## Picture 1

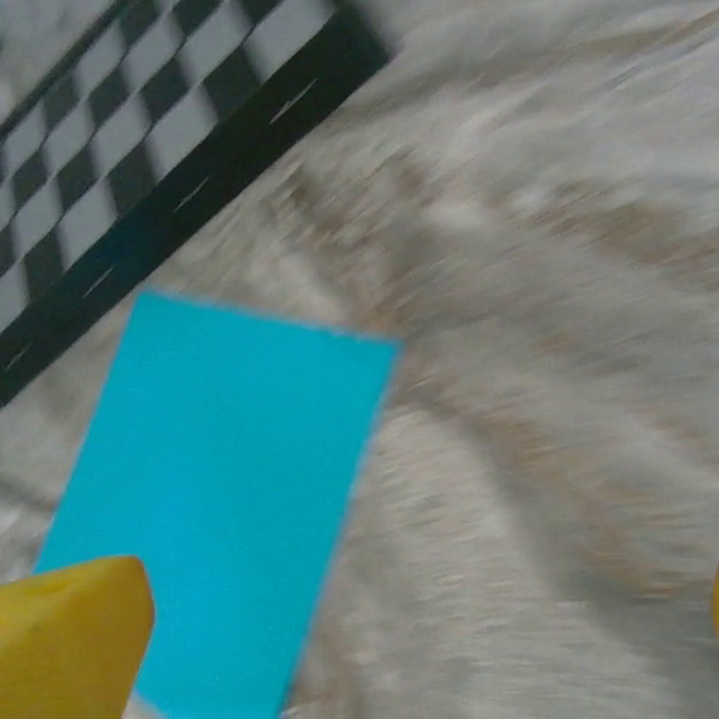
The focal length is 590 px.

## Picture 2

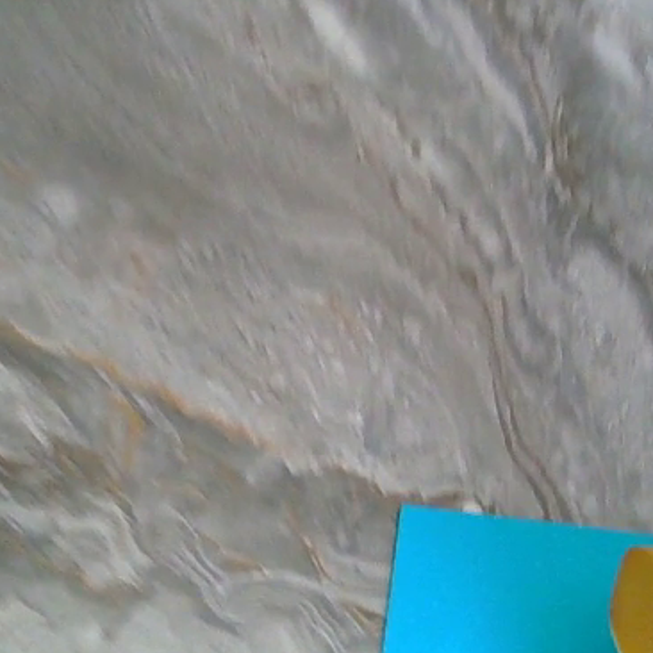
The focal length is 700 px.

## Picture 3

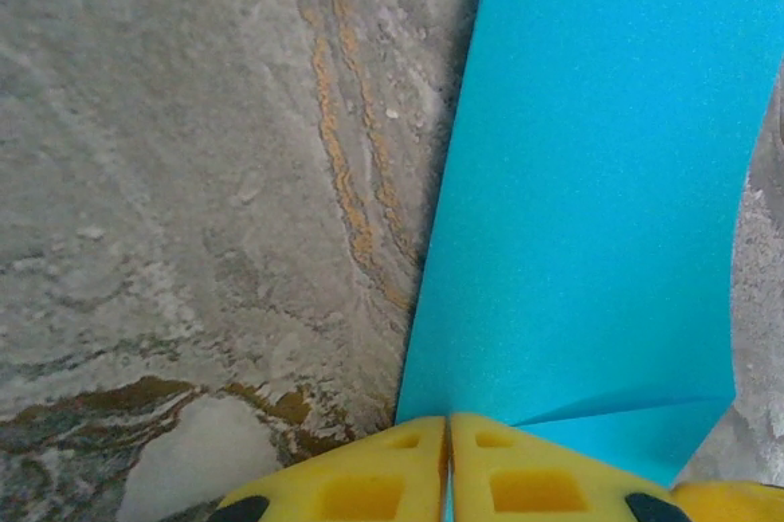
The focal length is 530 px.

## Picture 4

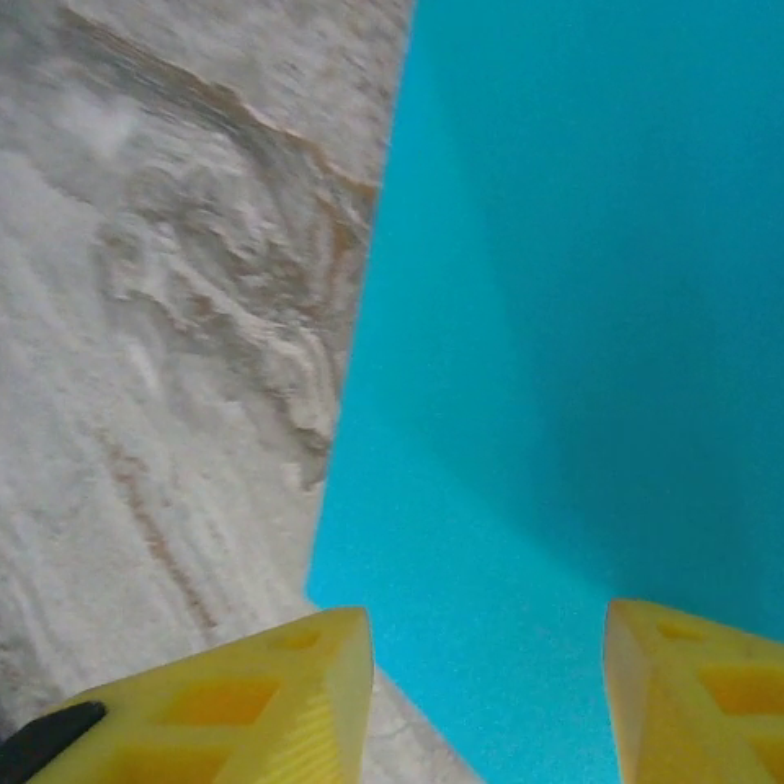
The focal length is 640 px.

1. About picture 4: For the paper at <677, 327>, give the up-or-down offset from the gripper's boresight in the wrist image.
up: 4.3 centimeters
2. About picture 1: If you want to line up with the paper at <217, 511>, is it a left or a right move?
left
